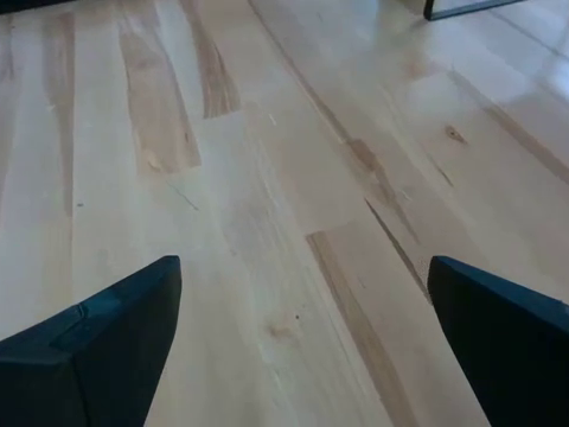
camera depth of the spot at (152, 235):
9 inches
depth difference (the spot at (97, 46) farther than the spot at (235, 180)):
5 inches
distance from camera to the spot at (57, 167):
11 inches
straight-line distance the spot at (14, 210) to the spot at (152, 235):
4 inches
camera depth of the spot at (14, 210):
10 inches
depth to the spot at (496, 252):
8 inches
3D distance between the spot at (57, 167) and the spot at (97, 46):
7 inches
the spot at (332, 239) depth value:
9 inches
